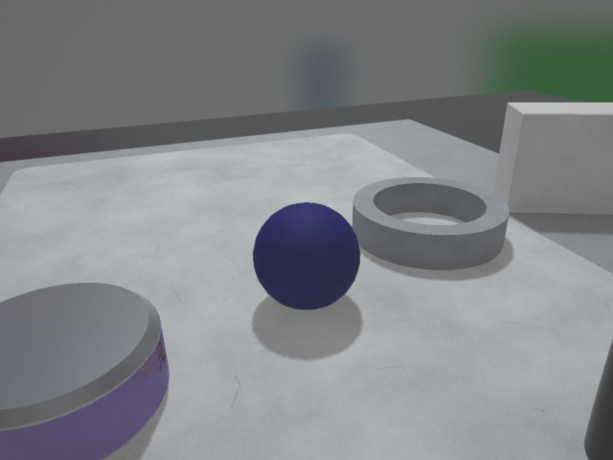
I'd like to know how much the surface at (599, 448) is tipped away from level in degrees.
88°
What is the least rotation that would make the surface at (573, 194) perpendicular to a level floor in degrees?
0°
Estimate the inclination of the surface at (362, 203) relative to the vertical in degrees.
90°
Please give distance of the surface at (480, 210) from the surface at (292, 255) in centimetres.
17.2 centimeters
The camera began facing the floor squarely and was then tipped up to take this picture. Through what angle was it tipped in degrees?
65°
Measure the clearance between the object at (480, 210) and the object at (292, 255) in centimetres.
3.8 centimeters
